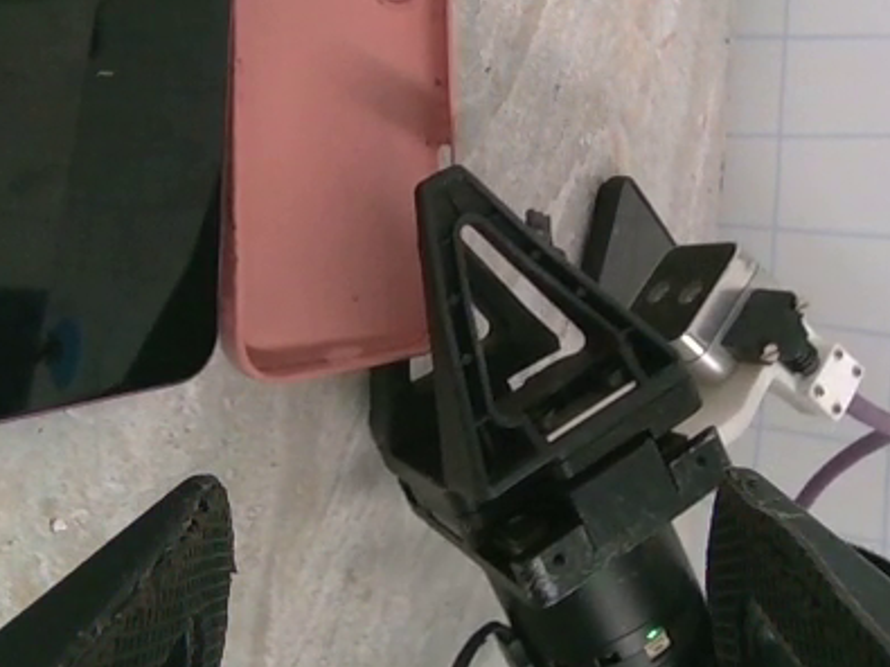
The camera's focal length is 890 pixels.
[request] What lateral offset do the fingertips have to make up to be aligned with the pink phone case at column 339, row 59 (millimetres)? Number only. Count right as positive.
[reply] -37
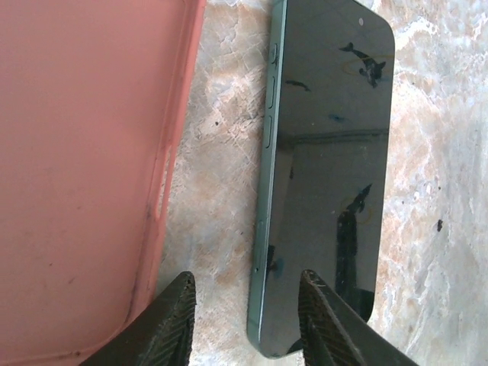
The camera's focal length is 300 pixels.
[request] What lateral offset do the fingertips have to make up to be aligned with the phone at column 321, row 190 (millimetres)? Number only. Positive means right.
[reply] +30
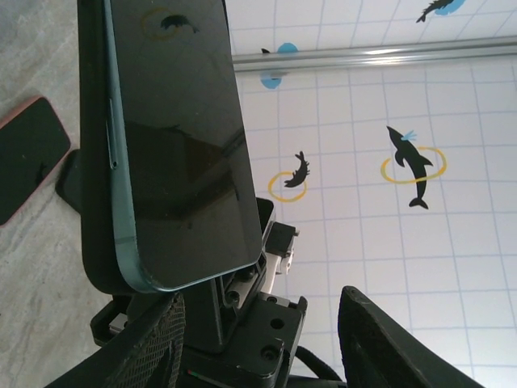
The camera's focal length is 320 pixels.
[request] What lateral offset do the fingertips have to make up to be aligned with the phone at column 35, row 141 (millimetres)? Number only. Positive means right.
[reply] -244
